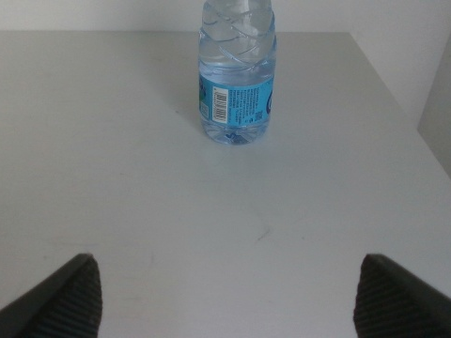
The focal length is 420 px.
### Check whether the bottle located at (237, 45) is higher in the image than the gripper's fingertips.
yes

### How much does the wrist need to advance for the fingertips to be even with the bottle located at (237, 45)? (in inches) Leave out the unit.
9.3

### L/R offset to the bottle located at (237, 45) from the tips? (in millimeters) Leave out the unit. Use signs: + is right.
14

